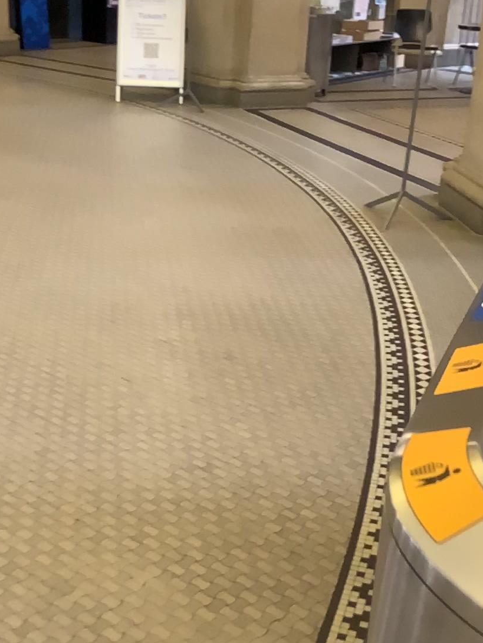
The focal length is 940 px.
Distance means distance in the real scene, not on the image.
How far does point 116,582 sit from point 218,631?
0.97 ft

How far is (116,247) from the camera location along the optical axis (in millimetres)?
4697

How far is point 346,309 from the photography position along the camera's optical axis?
408 centimetres

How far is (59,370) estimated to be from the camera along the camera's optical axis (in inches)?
133

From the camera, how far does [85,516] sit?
257cm

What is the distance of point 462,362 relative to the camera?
1181 millimetres

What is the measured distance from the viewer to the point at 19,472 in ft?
9.02

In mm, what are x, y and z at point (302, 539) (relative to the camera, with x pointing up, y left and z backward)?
(-579, -161, -2531)

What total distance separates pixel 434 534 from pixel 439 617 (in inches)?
2.9

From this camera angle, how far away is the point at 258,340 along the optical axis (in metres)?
3.74

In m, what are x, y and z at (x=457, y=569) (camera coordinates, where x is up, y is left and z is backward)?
(-0.22, -0.19, -0.84)

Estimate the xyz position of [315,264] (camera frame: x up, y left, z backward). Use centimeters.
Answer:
(28, -36, -458)

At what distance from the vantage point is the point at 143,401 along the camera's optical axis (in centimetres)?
321

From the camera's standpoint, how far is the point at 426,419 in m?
1.09
